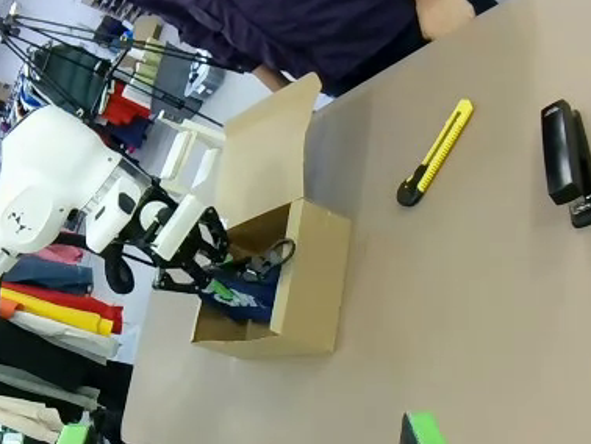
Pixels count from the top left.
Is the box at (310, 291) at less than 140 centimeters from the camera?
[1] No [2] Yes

[2] Yes

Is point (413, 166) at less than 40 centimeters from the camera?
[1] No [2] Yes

[1] No

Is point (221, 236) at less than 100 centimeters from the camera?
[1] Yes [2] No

[1] Yes

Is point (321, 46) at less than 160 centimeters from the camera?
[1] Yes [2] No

[1] Yes

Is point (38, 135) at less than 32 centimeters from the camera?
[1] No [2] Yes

[1] No

